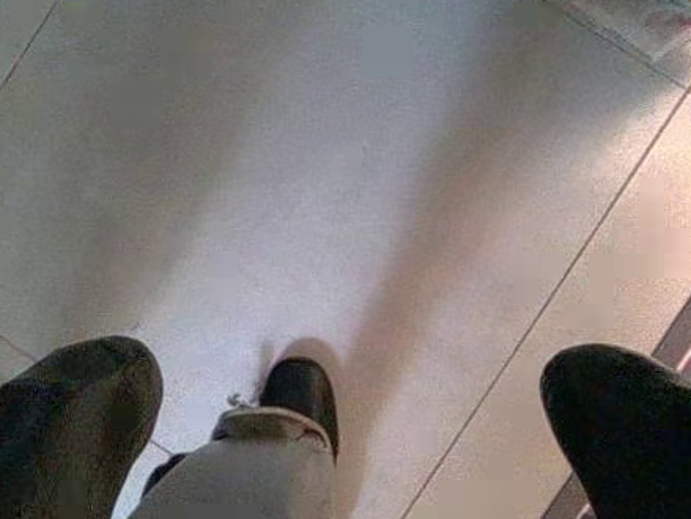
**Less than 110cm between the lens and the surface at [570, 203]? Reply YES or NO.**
YES

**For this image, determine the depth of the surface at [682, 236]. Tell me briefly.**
The camera is 61cm from the surface at [682, 236].

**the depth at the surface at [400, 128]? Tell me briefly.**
Approximately 61cm.

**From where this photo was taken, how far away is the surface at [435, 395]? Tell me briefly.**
Looks like 61cm.

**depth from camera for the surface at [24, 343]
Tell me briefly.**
60cm, roughly.

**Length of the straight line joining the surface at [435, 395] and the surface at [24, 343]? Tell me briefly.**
Estimated: 40cm.

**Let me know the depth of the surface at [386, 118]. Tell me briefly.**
Close to 61cm.

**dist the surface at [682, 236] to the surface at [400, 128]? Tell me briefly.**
I'd say 28cm.

